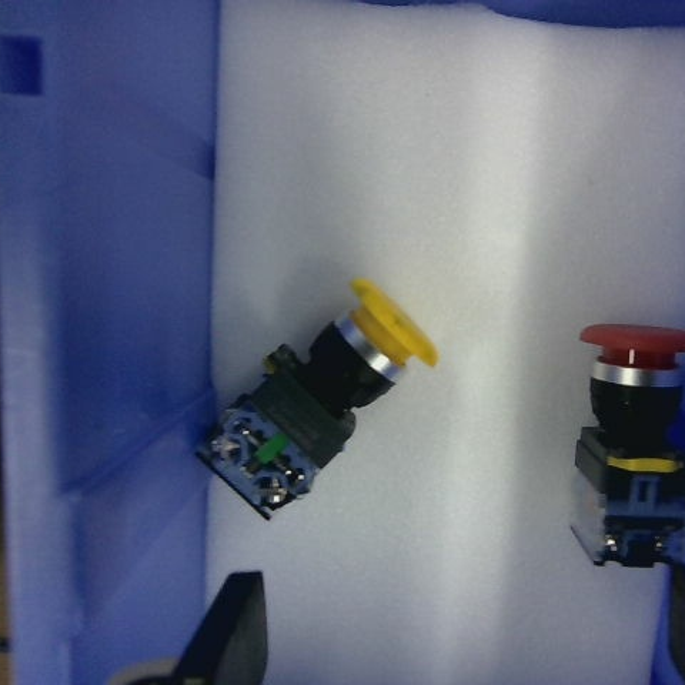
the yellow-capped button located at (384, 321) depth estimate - 20.0 centimeters
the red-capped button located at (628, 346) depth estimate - 21.3 centimeters
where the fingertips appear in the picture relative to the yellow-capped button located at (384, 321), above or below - Below
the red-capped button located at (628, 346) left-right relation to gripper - Right
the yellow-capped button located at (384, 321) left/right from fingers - Left 2.1 centimeters
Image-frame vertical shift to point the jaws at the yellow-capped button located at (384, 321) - Up
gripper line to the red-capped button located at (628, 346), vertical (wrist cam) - Up 5.0 centimeters
